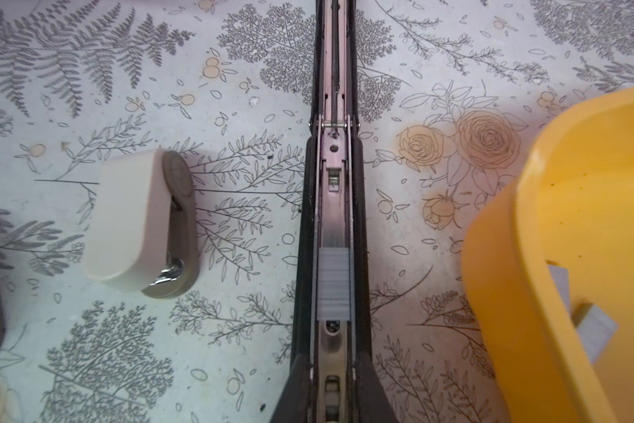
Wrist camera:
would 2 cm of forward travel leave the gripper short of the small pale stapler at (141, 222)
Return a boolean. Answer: true
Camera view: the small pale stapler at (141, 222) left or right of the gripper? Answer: left
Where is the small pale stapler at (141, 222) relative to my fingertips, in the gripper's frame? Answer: 7.4 cm to the left, 3.9 cm up and 3.1 cm forward
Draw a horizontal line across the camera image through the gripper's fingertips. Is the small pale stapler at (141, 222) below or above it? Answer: above
